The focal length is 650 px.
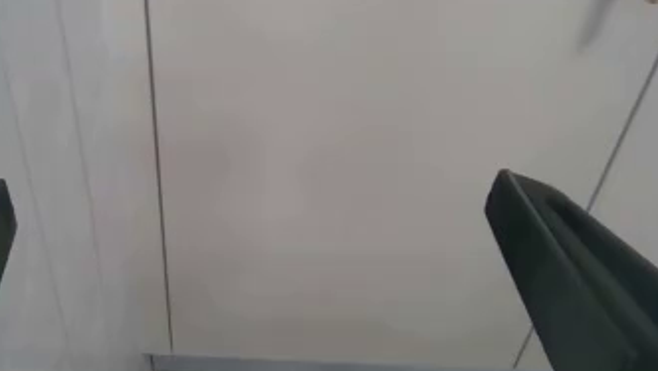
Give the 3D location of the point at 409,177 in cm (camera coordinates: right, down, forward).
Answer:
(7.0, -0.6, 61.1)

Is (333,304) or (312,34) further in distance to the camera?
(333,304)

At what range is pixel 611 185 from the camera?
2.118 ft

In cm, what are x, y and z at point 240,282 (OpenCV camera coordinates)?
(-9.3, 10.3, 67.4)

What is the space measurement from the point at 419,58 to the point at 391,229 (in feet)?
0.59

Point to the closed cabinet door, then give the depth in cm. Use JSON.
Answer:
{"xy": [369, 98], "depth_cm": 55.6}

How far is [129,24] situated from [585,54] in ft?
1.17

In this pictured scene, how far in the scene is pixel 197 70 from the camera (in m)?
0.52

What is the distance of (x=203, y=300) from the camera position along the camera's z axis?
0.69m

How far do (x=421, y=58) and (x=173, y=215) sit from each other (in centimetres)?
26.5

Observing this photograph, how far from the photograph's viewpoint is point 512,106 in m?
0.58

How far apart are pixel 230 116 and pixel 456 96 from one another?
187mm

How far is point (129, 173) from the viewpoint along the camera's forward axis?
0.57 metres

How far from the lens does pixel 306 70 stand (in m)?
0.53

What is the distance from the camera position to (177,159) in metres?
0.57

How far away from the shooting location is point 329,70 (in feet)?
1.76

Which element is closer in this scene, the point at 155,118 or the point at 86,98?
the point at 86,98

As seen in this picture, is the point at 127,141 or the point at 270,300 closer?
the point at 127,141
